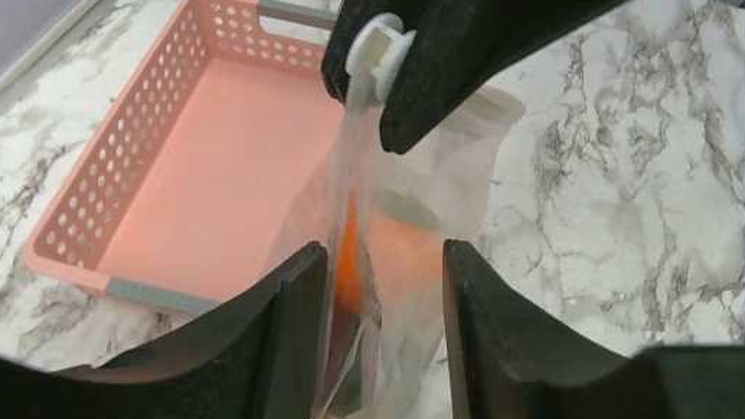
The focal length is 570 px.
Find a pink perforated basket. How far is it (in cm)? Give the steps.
Pixel: (164, 218)
Edge pixels: (117, 102), (286, 209)
Size in the image = √((286 − 117)² + (209 − 102)²) = 200 px
Real size ≈ 16.1 cm
Distance from the camera = focal length × real size ÷ size in the image = 570 × 16.1 ÷ 200 = 45.9 cm
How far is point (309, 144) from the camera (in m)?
0.541
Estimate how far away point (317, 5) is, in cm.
64.7
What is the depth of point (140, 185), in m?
0.496
